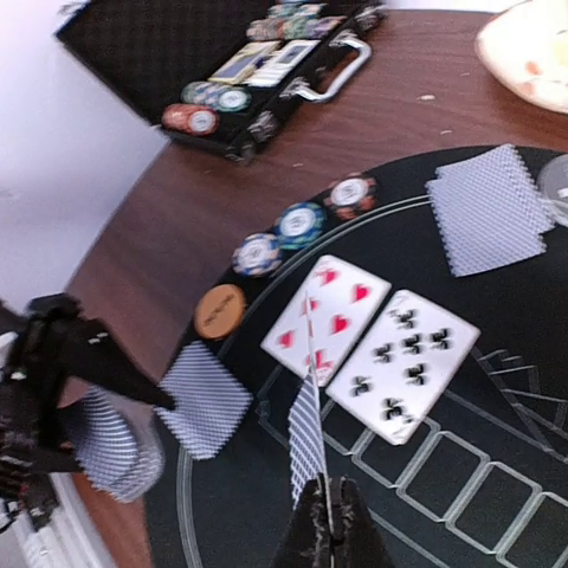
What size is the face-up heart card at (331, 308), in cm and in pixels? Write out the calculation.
True size ≈ 8.7 cm
Opposite edges: (290, 368), (359, 268)
Apparent size = sqrt((359 - 290)^2 + (368 - 268)^2) = 121 px
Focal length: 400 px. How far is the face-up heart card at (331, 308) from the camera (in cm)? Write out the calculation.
Distance from the camera = focal length * true size / apparent size = 400 * 8.7 / 121 = 28.8 cm
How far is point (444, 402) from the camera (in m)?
0.22
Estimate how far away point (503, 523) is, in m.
0.18
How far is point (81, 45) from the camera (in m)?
0.40
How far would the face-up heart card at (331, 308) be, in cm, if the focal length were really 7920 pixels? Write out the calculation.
Distance from the camera = focal length * true size / apparent size = 7920 * 8.7 / 121 = 569.5 cm
